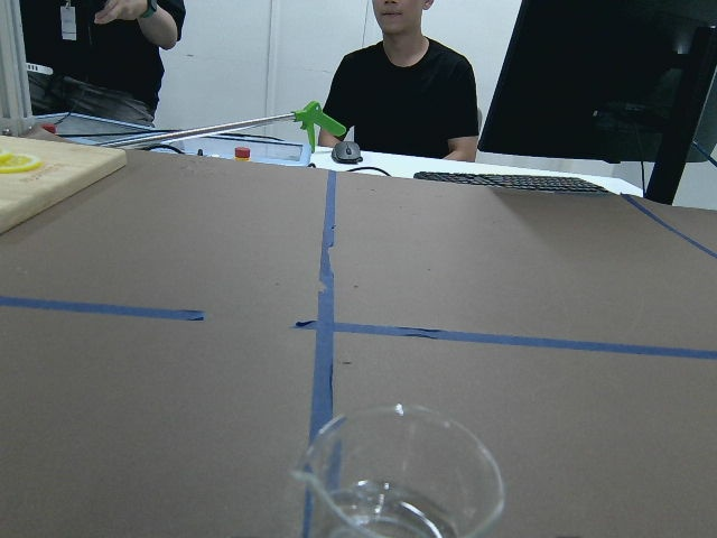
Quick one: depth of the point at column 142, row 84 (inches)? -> 62.7 in
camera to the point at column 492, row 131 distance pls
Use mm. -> 732 mm
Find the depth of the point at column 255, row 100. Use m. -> 2.468 m
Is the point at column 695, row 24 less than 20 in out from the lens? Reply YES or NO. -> NO
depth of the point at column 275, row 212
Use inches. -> 19.7 in
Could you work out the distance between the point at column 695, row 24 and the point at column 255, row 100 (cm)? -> 203.5 cm
